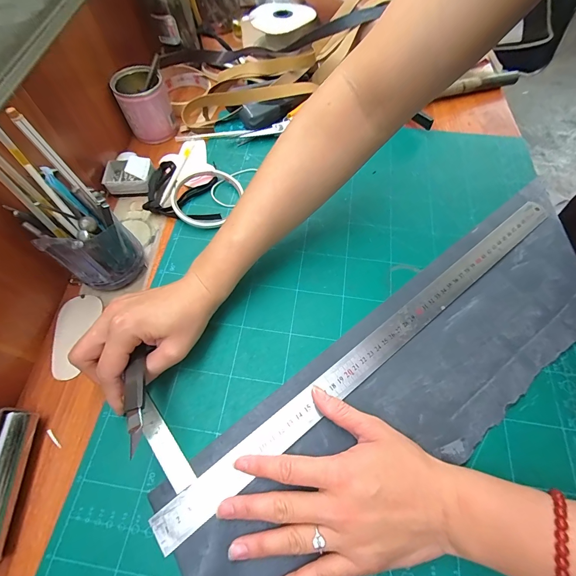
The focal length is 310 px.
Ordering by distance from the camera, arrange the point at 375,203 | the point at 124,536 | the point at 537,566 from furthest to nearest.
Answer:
the point at 375,203 > the point at 124,536 > the point at 537,566

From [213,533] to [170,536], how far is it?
0.033 m

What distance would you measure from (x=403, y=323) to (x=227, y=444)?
204 mm

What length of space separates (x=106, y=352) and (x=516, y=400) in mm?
360

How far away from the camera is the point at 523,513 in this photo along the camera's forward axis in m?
0.189

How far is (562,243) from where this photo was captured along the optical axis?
14.18 inches

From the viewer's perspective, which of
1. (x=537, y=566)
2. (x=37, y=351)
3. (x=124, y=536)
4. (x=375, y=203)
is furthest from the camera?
(x=375, y=203)

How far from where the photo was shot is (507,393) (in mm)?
284

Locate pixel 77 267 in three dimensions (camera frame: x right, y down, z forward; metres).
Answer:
(-0.200, -0.020, 0.294)

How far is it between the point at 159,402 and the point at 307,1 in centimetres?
61.2

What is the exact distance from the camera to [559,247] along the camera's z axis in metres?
0.358

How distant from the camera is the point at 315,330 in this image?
0.317m

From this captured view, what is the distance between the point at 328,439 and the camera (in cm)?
26.8

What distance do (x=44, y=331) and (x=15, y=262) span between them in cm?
7.7

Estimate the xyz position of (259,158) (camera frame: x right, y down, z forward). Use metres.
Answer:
(-0.039, -0.179, 0.428)

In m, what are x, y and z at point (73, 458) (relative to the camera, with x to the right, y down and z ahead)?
(-0.184, 0.147, 0.266)

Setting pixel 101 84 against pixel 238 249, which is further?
pixel 101 84

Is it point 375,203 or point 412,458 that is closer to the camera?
point 412,458

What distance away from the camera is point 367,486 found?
222 mm

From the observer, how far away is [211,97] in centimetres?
44.6

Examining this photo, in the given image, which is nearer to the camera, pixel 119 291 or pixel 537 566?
pixel 537 566

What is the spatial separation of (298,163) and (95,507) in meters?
0.330

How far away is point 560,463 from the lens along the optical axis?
0.263 meters
